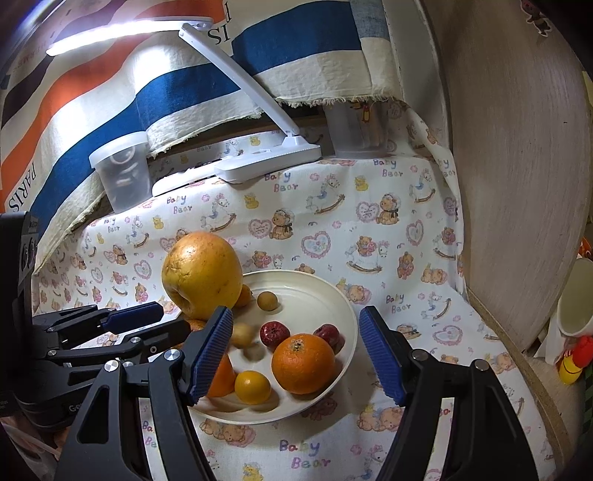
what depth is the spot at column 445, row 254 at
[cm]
26.8 centimeters
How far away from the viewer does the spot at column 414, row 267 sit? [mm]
265 millimeters
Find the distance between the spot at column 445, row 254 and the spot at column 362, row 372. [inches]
7.9 inches
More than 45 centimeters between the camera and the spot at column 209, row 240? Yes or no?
No
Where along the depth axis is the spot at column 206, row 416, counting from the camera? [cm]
12.2 centimeters
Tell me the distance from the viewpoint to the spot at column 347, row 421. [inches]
5.2 inches
